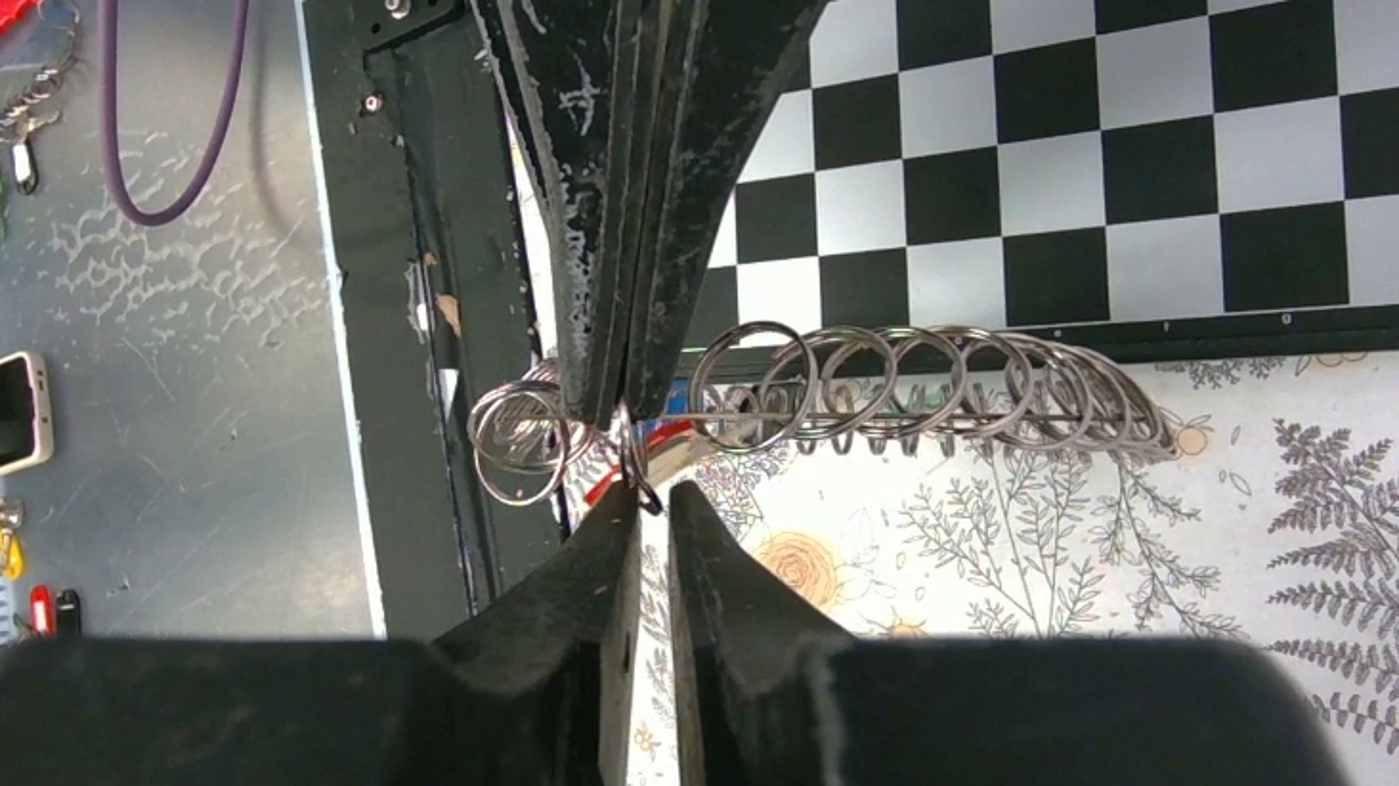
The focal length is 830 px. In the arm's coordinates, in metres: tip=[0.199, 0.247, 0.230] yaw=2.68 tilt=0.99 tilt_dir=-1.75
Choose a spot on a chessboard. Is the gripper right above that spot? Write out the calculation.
Chessboard: pixel (1107, 148)
Going straight down, the gripper lands at: (867, 463)
Gap right in the picture ≈ 0.094 m
Gap up in the picture ≈ 0.117 m
Picture right, in the arm's axes = (cos(yaw), sin(yaw)) = (cos(2.68), sin(2.68)) = (-0.895, 0.445)
Picture up, in the arm's axes = (-sin(yaw), cos(yaw)) = (-0.445, -0.895)
Move = gap right × picture right + gap up × picture up = 0.094 × (-0.895, 0.445) + 0.117 × (-0.445, -0.895) = (-0.136, -0.063) m
Target = tip + move = (0.199, 0.247) + (-0.136, -0.063) = (0.063, 0.184) m
Length of the move = √((-0.136)² + (-0.063)²) = 0.150 m
Lined up (within 0.02 m)? 0.150 ≥ 0.02, so no
